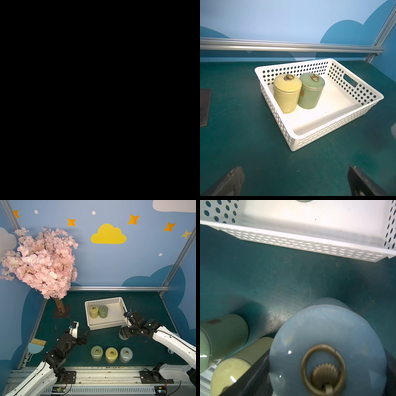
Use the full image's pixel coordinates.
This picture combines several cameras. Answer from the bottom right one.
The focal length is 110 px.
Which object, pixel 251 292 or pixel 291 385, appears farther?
pixel 251 292

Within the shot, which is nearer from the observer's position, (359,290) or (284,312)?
(359,290)

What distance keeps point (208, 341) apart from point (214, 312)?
0.121m

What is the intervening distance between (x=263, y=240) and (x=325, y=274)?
148 millimetres

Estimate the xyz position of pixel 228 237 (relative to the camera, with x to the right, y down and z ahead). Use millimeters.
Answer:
(-159, -134, 297)

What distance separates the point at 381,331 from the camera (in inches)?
7.95

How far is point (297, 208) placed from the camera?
243mm

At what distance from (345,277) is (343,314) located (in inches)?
6.83

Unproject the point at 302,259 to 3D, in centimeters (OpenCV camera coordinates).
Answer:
(1.2, -8.1, 24.6)

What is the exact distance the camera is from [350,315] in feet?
0.228

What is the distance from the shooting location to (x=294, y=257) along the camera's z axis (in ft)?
0.822

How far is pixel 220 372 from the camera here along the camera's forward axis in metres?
0.193

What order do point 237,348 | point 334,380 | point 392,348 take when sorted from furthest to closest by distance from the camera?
point 237,348 > point 392,348 > point 334,380

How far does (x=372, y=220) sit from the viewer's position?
19.8 centimetres

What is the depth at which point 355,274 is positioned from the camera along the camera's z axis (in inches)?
8.39

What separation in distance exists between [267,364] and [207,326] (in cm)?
19.0

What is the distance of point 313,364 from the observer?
0.069m
